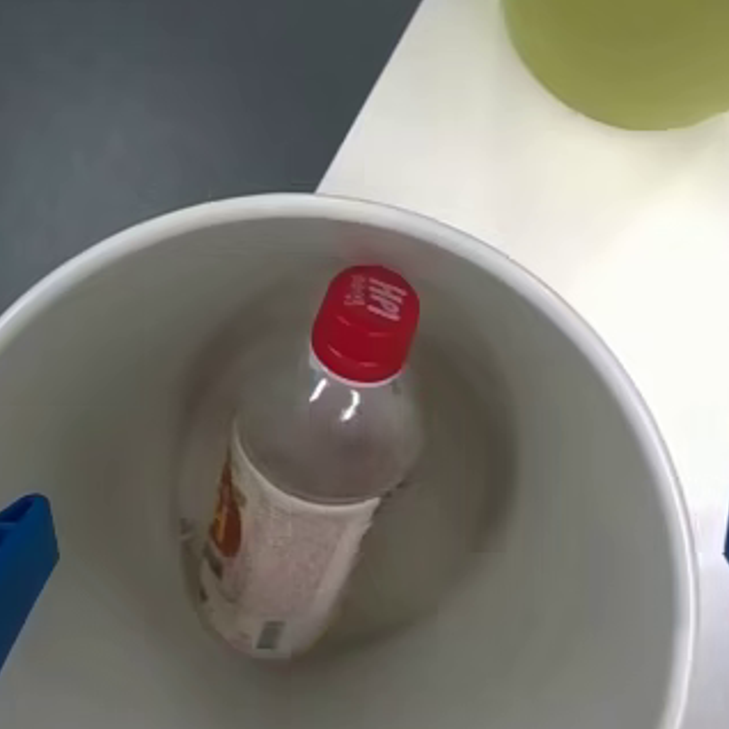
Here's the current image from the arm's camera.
- How broad is the bottle at <308, 459>? Round it.
- ~6cm.
